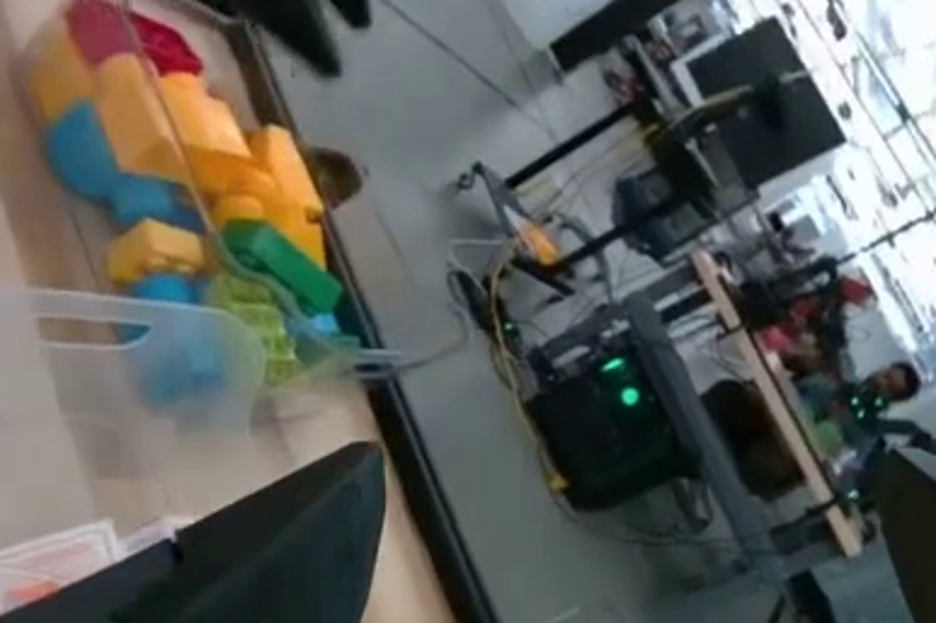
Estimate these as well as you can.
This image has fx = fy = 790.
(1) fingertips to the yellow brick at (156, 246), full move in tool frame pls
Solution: It's 0.215 meters left, 0.037 meters down and 0.290 meters forward in the gripper's frame.
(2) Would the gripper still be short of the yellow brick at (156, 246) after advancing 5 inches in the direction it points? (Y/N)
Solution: Y
